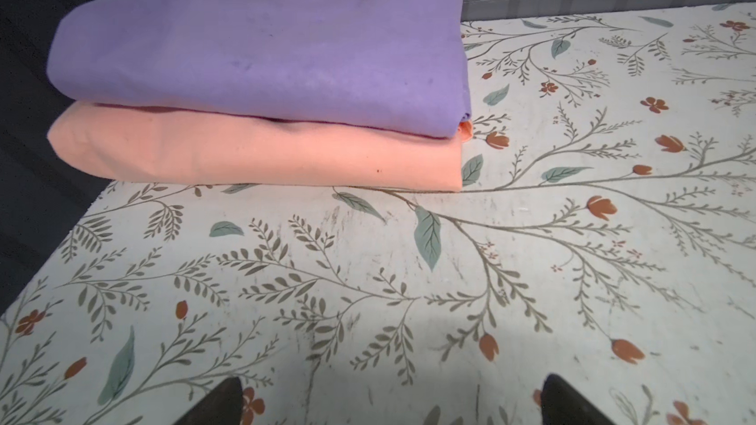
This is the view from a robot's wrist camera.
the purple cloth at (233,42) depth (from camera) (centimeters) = 17.1
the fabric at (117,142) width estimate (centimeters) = 3.7
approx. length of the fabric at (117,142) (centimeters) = 25.0
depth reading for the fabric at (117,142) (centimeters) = 18.6
